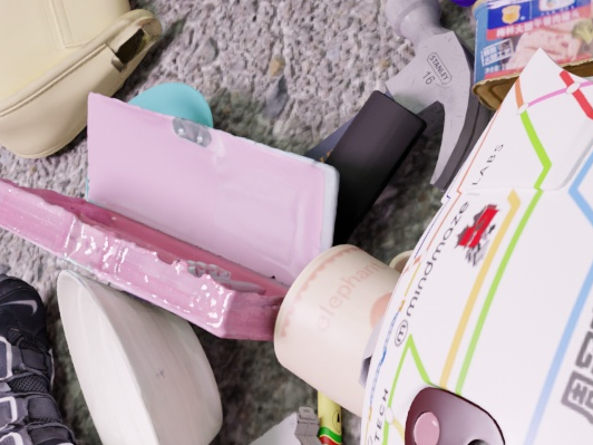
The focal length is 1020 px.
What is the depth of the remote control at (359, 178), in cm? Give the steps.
Edges: (418, 115), (331, 242)
True size across the view ≈ 9.5 cm
Apparent size = √((418 - 331)² + (242 - 115)²) = 154 px
Distance from the camera = focal length · true size / apparent size = 1020 · 9.5 / 154 = 62.9 cm
